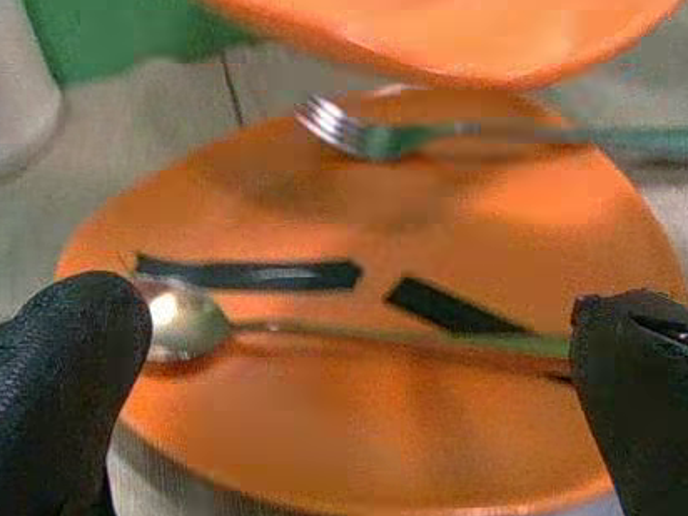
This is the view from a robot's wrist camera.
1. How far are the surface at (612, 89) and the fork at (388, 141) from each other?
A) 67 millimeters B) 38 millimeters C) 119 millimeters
C
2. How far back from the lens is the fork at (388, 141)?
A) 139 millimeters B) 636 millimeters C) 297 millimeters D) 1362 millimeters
C
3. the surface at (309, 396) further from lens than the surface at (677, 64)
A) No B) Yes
A
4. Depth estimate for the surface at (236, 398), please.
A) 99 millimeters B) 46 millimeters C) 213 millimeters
C
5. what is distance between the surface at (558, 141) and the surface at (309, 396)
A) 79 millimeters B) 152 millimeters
B
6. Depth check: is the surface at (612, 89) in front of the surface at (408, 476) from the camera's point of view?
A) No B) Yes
A
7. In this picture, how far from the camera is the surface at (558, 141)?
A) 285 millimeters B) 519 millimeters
A
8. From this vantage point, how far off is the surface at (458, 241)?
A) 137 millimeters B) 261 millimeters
B
